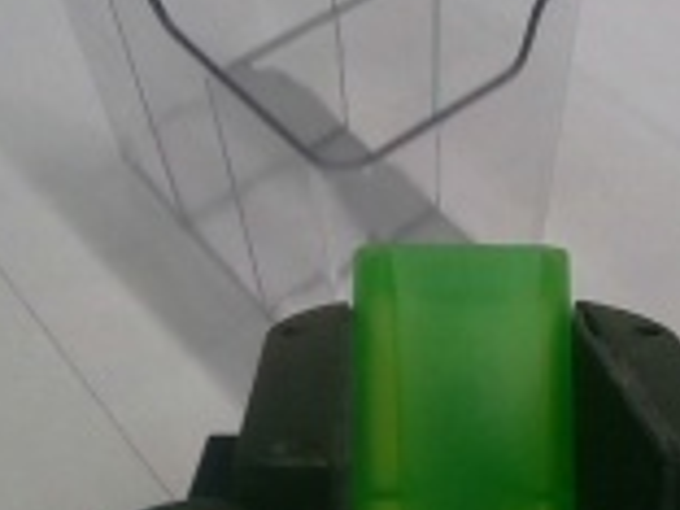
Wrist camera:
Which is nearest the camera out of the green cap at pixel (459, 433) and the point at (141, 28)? green cap at pixel (459, 433)
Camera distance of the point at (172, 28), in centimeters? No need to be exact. 19
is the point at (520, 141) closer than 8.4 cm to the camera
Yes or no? no
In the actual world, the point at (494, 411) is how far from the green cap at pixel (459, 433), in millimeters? 4
